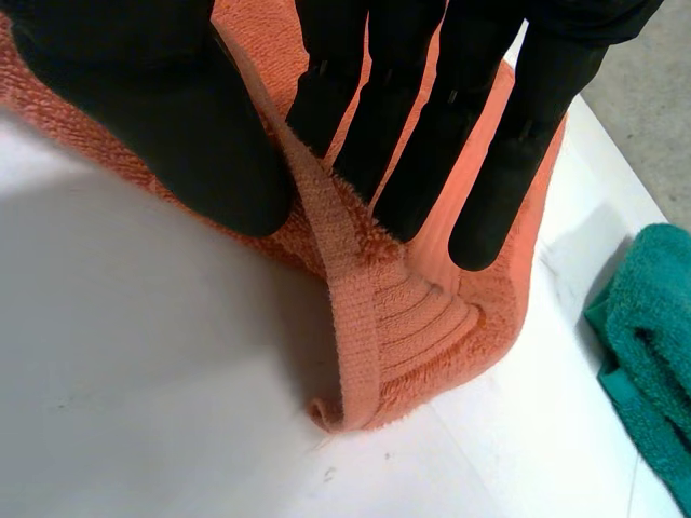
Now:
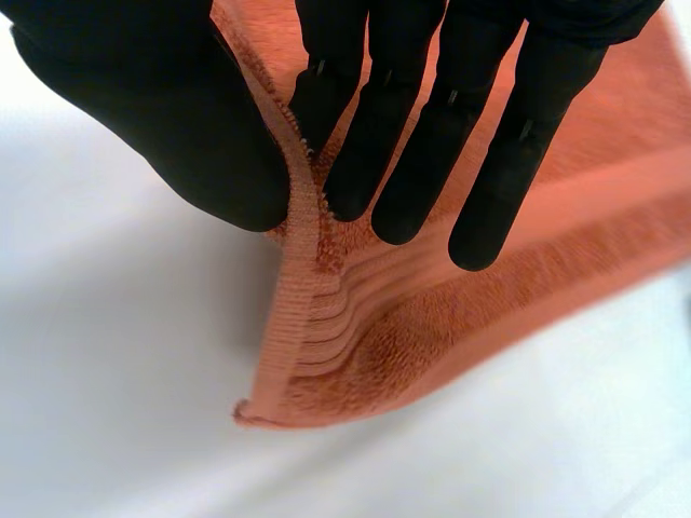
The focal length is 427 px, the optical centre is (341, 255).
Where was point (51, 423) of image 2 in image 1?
out of view
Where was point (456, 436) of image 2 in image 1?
out of view
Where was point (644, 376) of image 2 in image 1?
[571, 429]
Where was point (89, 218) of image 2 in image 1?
out of view
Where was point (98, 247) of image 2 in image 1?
out of view
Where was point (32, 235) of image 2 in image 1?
out of view
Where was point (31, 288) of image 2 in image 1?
out of view
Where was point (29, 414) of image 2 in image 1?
out of view
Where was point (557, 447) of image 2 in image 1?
out of view
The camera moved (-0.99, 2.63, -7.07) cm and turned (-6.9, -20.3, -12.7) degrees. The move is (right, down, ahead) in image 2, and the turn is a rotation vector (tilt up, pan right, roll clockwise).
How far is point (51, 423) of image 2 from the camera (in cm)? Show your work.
In image 1: out of view, so can't triangulate
Estimated depth ≈ 14.8 cm
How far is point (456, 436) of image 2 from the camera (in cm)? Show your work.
In image 1: out of view, so can't triangulate
Estimated depth ≈ 19.8 cm
